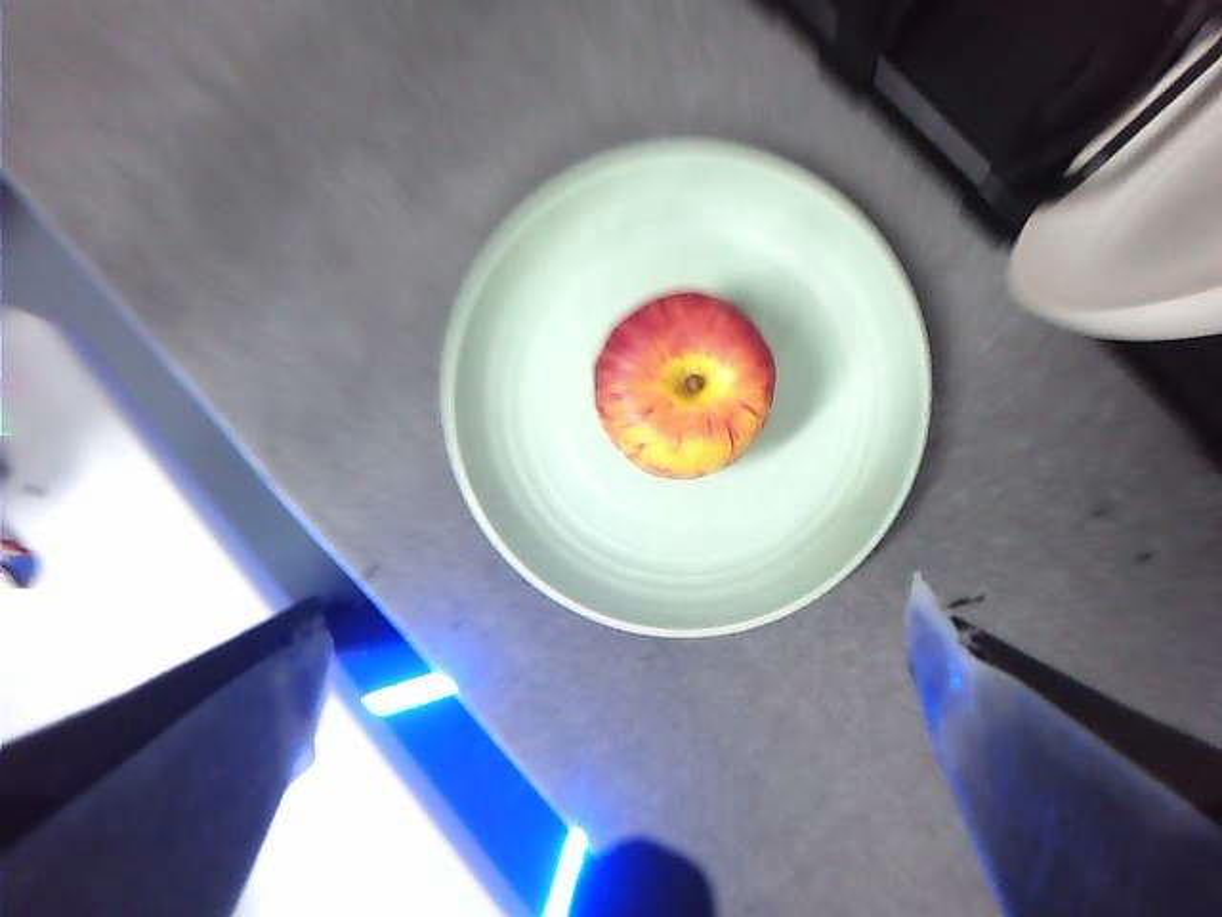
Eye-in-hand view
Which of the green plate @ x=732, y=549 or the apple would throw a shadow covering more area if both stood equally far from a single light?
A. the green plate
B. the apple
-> A.
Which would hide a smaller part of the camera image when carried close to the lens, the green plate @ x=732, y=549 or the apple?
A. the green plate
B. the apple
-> B.
